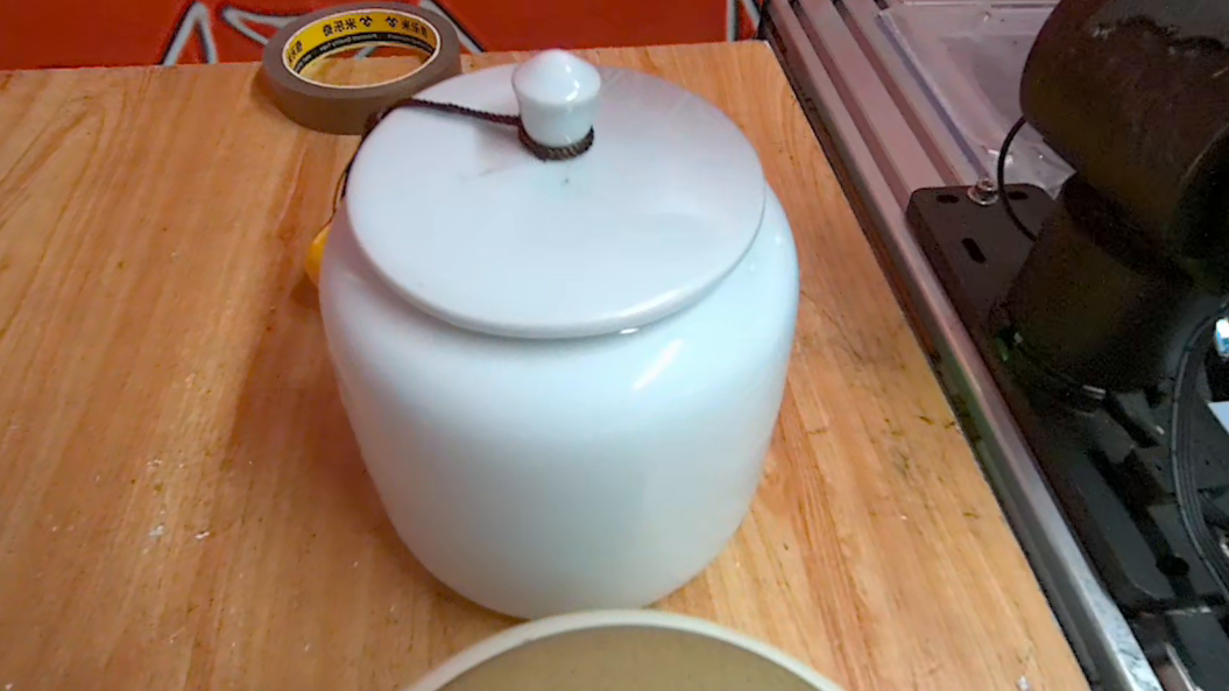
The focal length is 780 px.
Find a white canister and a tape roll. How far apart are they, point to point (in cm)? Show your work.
White canister: pixel (563, 305), depth: about 16.2 cm
Tape roll: pixel (353, 28), depth: about 45.1 cm
Gap across the image: about 22.3 cm
Depth gap = 45.1 - 16.2 = 28.9 cm
Distance = sqrt(gap across the image^2 + depth gap^2) = sqrt(22.3^2 + 28.9^2) = 36.5 cm
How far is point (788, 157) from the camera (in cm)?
40.4
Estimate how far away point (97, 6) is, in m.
0.480
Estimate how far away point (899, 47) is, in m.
0.480
